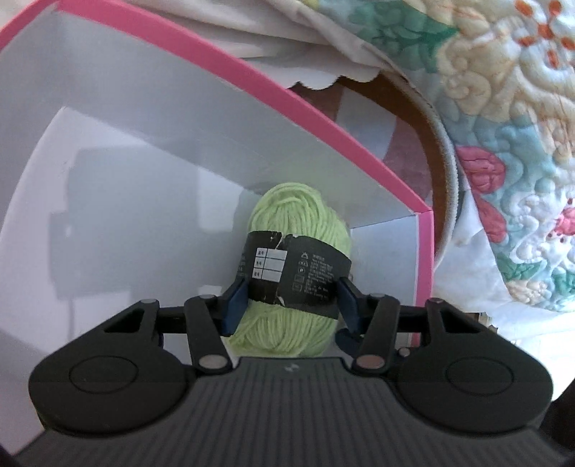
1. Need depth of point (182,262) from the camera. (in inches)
6.9 in
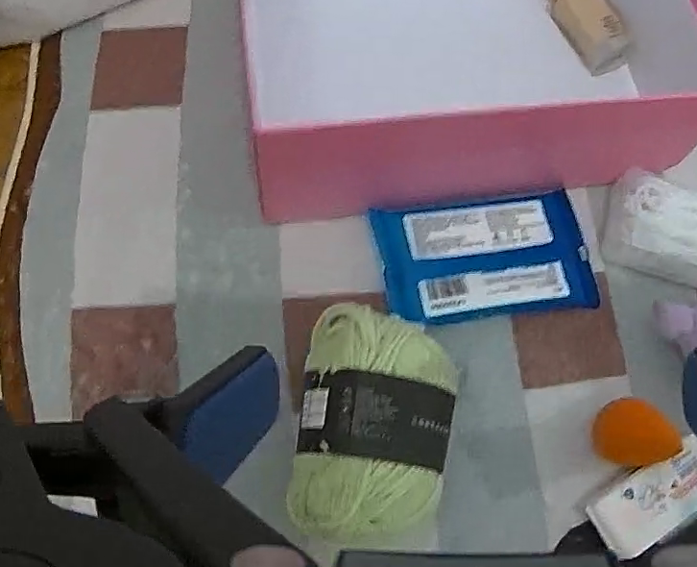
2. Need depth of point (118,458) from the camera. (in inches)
3.3 in
